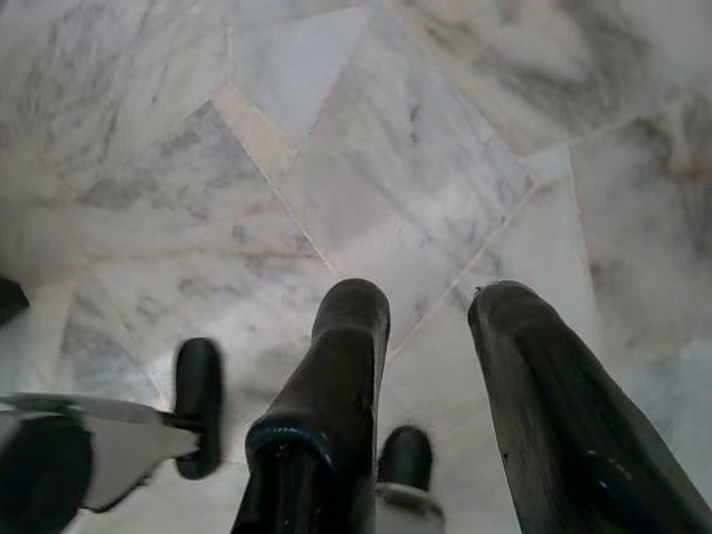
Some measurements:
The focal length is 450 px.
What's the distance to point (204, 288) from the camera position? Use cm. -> About 68.4 centimeters.
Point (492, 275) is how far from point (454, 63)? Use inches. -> Roughly 12.9 inches.
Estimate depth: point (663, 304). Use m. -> Looks like 0.601 meters.
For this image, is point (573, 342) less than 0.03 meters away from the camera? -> Nope
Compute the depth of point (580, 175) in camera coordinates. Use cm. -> Depth: 63.6 centimeters.
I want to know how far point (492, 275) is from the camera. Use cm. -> Roughly 63.3 centimeters.
